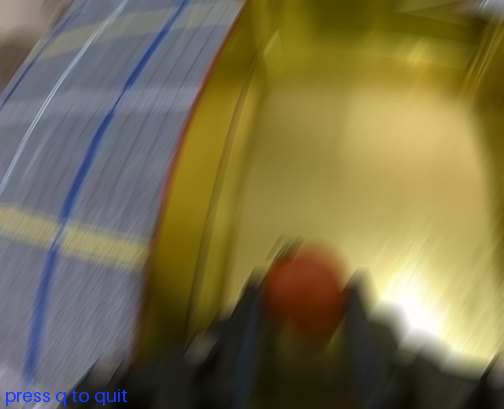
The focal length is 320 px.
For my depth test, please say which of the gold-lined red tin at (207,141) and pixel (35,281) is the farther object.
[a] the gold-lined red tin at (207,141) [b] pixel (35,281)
b

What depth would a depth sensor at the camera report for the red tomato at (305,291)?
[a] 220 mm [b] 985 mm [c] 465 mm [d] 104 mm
d

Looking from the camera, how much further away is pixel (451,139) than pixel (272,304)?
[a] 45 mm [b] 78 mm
a

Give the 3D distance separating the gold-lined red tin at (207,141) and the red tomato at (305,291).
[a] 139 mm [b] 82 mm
b

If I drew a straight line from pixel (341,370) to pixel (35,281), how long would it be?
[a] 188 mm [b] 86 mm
a

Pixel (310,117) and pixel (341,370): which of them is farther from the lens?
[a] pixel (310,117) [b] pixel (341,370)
a

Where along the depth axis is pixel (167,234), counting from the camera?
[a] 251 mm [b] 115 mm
b

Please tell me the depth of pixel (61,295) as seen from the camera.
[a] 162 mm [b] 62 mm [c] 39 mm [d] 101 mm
a

